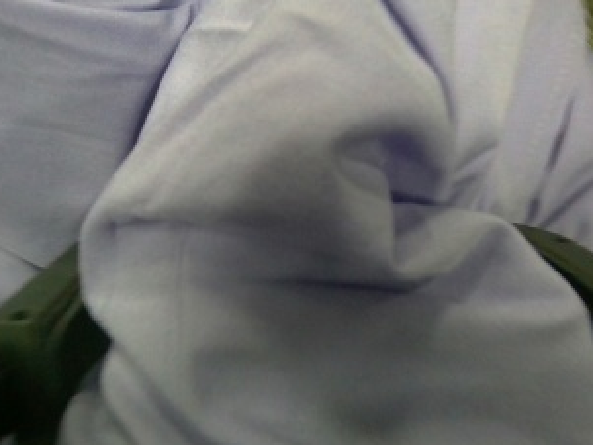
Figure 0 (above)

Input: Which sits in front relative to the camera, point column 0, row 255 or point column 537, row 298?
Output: point column 537, row 298
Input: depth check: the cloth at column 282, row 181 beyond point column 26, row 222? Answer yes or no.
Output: no
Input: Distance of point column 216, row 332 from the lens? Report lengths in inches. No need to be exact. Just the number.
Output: 3
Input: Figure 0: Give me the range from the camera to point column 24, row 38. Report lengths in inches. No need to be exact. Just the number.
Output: 4
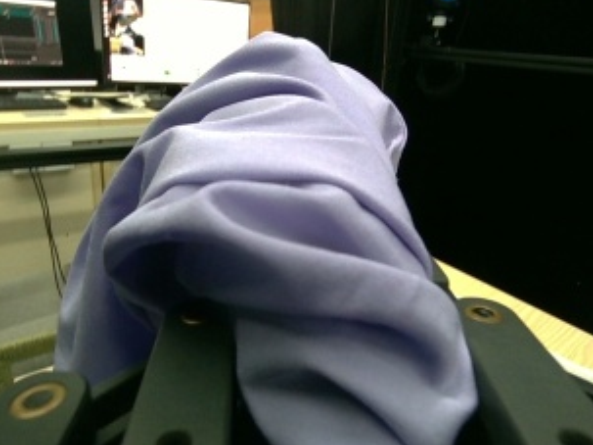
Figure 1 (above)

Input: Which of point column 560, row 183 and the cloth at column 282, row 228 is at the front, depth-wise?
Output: cloth at column 282, row 228
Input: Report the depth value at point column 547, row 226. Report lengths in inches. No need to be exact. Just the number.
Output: 54
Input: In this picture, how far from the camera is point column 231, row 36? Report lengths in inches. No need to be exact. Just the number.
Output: 73
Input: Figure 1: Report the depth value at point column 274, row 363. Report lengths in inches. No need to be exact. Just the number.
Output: 3
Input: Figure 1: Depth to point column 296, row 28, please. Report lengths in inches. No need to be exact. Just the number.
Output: 82
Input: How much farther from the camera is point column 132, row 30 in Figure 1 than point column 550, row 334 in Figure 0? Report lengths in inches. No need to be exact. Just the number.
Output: 61
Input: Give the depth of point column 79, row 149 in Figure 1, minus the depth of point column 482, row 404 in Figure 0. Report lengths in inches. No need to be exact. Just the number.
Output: 36
